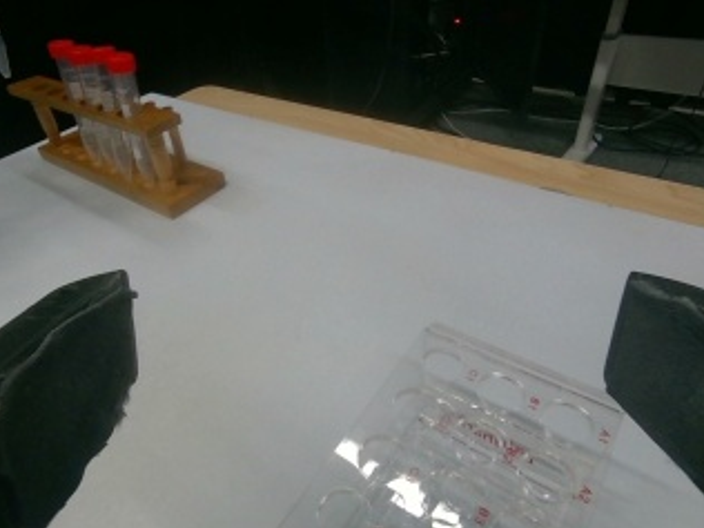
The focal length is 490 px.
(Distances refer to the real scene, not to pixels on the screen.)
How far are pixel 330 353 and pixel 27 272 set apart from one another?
261 mm

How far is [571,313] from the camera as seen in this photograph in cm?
31.3

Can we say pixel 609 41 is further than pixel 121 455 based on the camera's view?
Yes

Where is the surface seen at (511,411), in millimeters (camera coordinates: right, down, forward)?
(59, 54, 183)

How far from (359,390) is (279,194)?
0.23 m

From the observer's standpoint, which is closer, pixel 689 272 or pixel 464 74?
pixel 689 272

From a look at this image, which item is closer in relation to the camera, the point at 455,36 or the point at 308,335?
the point at 308,335

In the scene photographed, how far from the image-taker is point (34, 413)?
5.9 cm

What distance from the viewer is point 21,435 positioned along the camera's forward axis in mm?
57

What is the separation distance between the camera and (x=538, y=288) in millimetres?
332

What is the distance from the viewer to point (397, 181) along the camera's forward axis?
44.7 cm

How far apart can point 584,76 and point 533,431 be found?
217.2 centimetres

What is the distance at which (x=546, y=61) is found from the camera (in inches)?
79.62

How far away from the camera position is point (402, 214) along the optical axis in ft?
1.33

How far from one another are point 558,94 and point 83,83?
2.10 metres

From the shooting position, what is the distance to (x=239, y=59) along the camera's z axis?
5.381 feet

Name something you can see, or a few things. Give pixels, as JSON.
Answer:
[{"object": "clear plastic rack", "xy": [473, 453]}]

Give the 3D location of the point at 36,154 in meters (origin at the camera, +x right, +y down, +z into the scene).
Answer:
(-0.368, -0.128, 0.538)
